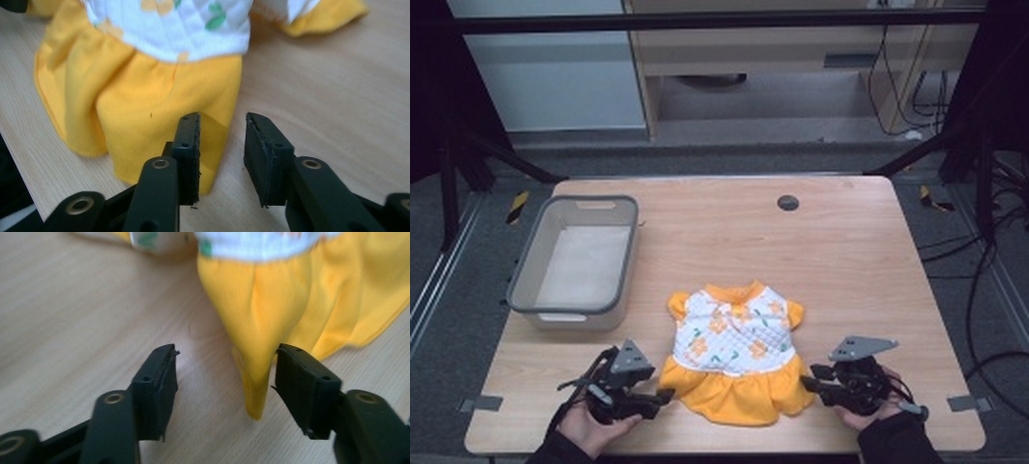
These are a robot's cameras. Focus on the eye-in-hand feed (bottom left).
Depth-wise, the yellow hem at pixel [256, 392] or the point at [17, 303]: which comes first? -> I'd say the yellow hem at pixel [256, 392].
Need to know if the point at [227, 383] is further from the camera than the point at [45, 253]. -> Nope.
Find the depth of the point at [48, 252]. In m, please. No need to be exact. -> Estimated at 0.14m.
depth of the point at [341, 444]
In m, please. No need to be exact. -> It's roughly 0.06m from the lens.
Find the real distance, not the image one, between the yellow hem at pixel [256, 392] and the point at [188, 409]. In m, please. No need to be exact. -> It comes to 0.04m.
